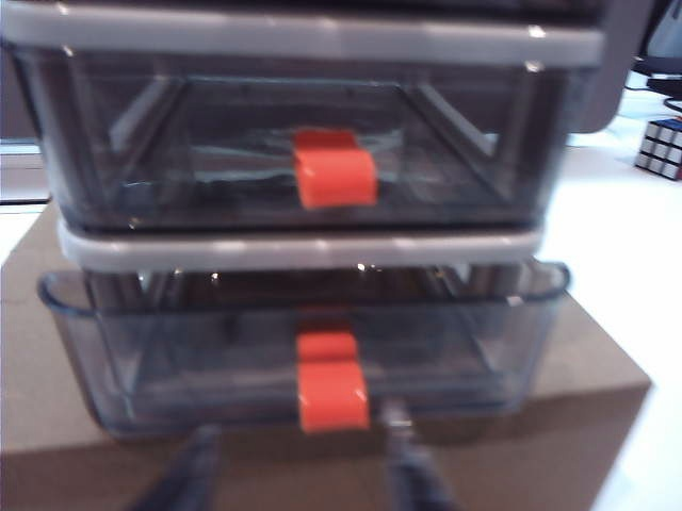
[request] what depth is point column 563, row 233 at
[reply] about 46.9 centimeters
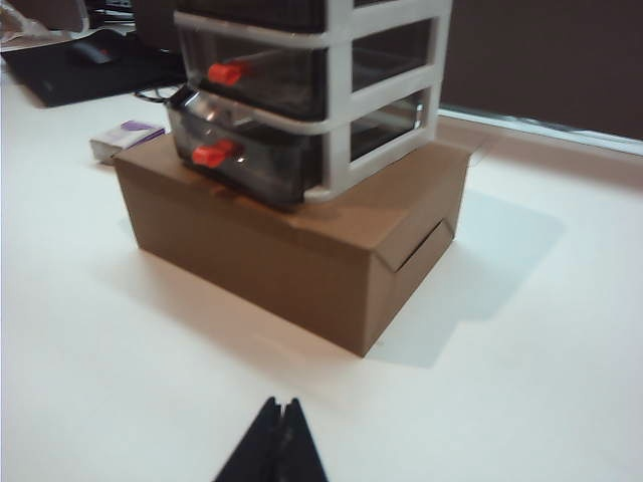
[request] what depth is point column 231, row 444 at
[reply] about 25.7 centimeters
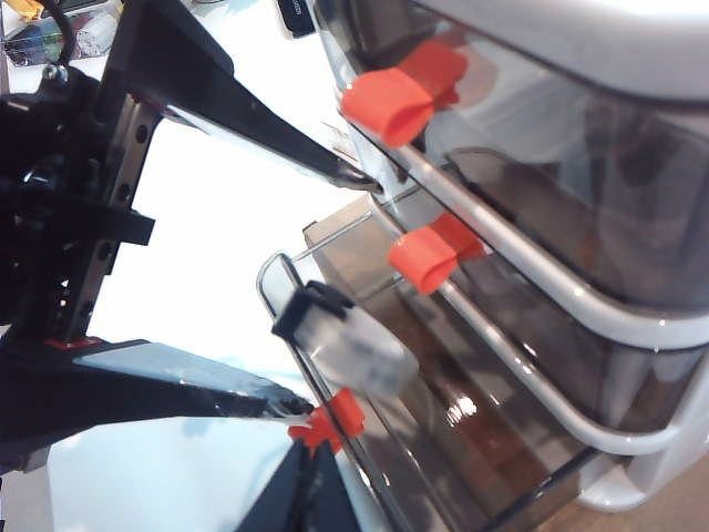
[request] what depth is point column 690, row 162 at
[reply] about 6.0 centimeters
